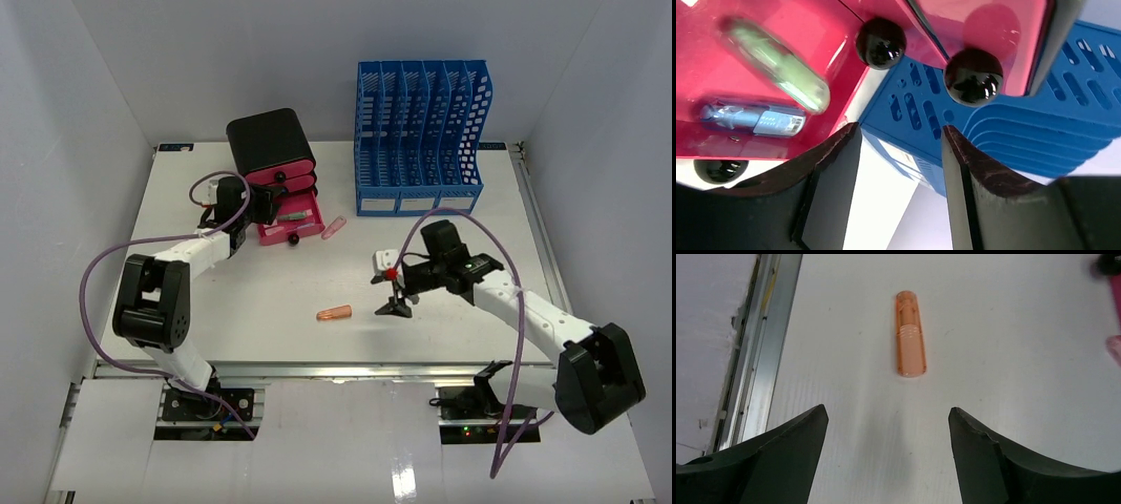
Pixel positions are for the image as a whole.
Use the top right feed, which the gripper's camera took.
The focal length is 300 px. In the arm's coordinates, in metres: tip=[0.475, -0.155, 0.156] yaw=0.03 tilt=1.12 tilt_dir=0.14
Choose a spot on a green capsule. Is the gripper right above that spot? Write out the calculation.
Green capsule: pixel (777, 65)
Spot straight below the gripper: (726, 59)
Offset right in the picture ≈ 0.017 m
Offset up in the picture ≈ -0.009 m
Picture right, in the arm's axes = (cos(yaw), sin(yaw)) = (cos(0.03), sin(0.03)) = (1.000, 0.030)
Picture up, in the arm's axes = (-sin(yaw), cos(yaw)) = (-0.030, 1.000)
Move = offset right · picture right + offset up · picture up = 0.017 · (1.000, 0.030) + (-0.009) · (-0.030, 1.000) = (0.017, -0.008) m
Goal = tip + move = (0.475, -0.155) + (0.017, -0.008) = (0.492, -0.163) m
Length of the move = √(0.017² + (-0.008)²) = 0.019 m
Lined up (within 0.02 m)? 0.019 < 0.02, so yes
